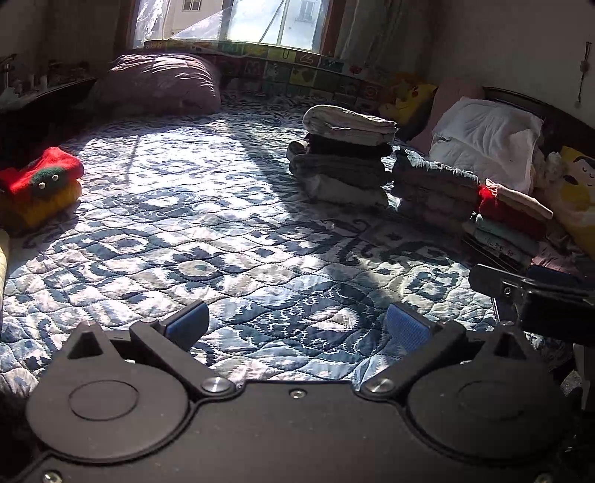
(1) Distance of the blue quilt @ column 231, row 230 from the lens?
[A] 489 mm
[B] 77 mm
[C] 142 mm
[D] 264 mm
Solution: [A]
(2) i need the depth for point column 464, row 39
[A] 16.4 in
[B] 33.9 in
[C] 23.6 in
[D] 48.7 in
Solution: [D]
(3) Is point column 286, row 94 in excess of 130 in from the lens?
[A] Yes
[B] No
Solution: [B]
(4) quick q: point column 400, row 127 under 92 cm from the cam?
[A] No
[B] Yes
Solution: [A]
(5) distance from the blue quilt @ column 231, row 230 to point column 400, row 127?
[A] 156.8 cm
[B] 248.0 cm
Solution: [A]
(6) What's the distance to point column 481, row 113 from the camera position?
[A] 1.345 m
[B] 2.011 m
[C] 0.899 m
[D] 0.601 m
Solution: [C]
